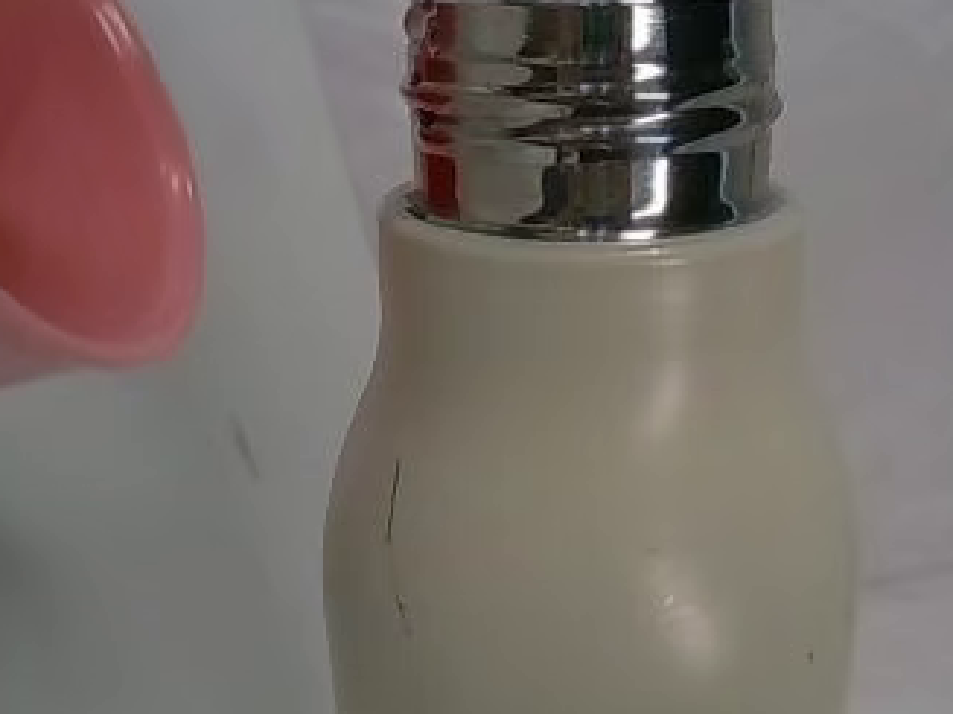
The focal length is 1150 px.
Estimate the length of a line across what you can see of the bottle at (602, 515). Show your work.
Actual span ≈ 6.3 cm
Edge pixels: (328, 535), (846, 499)
Apparent span = √((846 - 328)² + (535 - 499)²) = 519 px
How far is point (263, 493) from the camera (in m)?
0.342
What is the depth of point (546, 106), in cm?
11.4
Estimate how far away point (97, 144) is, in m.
0.168
